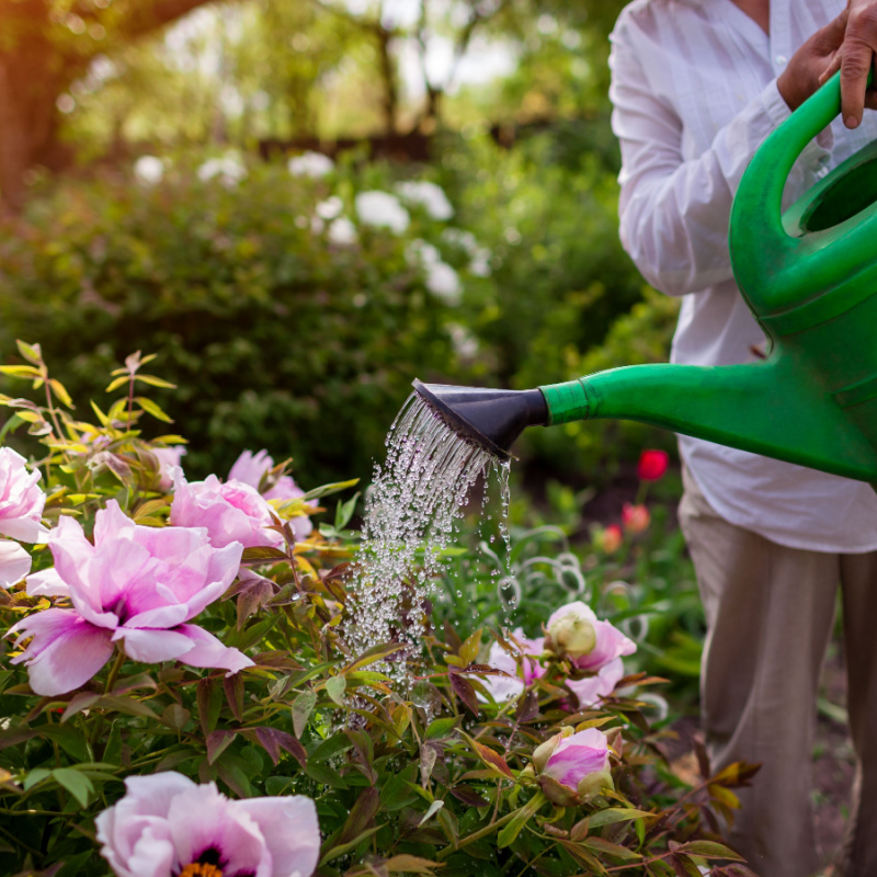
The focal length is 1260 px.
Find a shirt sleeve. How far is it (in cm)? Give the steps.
Pixel: (683, 183)
Edge pixels: (621, 27), (696, 291)
Size in the image = √((696 − 621)² + (291 − 27)²) = 274 px
True size ≈ 26.5 cm
Depth = focal length × true size ÷ size in the image = 1260 × 26.5 ÷ 274 = 121.9 cm
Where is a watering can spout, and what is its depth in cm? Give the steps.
Pixel: (678, 409)
Edge pixels: (418, 394), (867, 444)
Size in the image = √((867 − 418)² + (444 − 394)²) = 452 px
True size ≈ 35.2 cm
Depth = focal length × true size ÷ size in the image = 1260 × 35.2 ÷ 452 = 98.1 cm
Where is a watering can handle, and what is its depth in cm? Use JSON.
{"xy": [828, 106], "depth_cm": 99.3}
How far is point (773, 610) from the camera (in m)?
1.37
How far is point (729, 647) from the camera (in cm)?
143.2
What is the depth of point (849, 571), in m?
1.38
